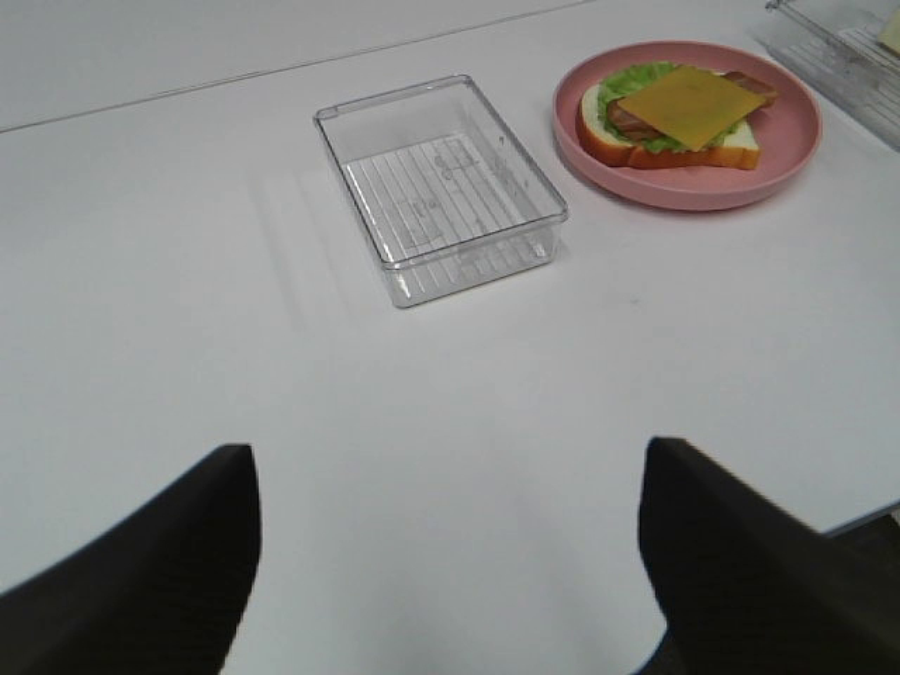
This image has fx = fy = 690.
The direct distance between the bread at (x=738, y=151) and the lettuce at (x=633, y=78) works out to 0.114 m.
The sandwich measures 0.129 m across.
